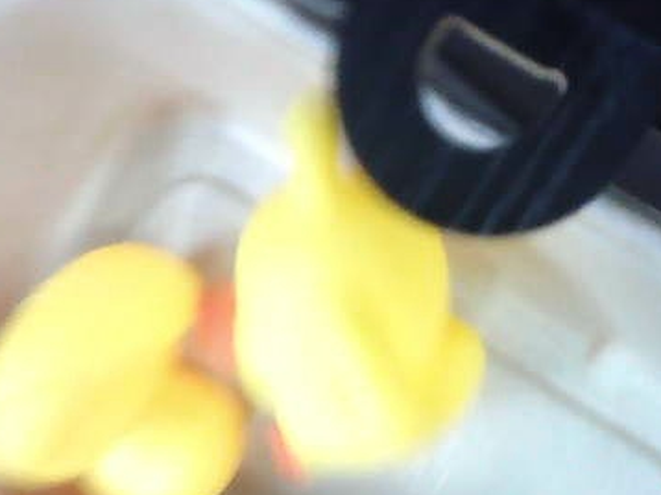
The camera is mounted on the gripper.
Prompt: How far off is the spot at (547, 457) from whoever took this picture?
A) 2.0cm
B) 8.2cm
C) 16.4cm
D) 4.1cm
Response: C)

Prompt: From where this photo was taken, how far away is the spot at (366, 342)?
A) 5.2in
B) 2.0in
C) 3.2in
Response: A)

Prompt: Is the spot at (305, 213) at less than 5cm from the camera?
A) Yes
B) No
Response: B)

